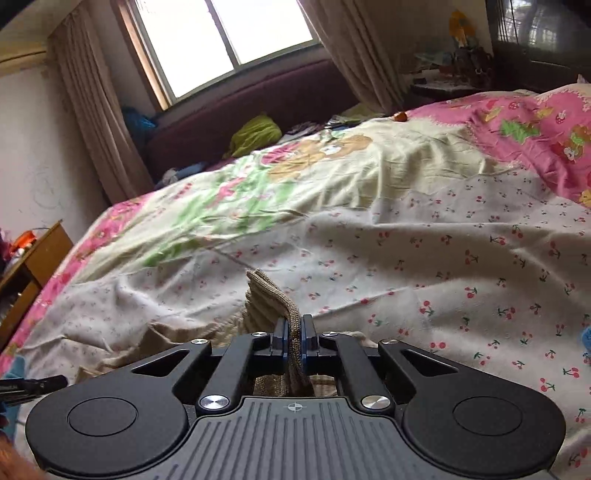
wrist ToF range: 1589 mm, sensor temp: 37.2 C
Looking at this photo, what's the depth of pixel 289,56, in centimeters? No need to be exact.
Answer:
161
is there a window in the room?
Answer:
Yes, there's a bright window up top.
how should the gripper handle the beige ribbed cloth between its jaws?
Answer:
Hold it with a light, steady grip and lift slowly so it doesn't snag or drag the bedding.
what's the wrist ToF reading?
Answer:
1589 mm
Give me the depth of pixel 330,168. Give it in centimeters. No need to be exact.
Answer:
56
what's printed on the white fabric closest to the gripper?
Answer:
small red cherry-like motifs
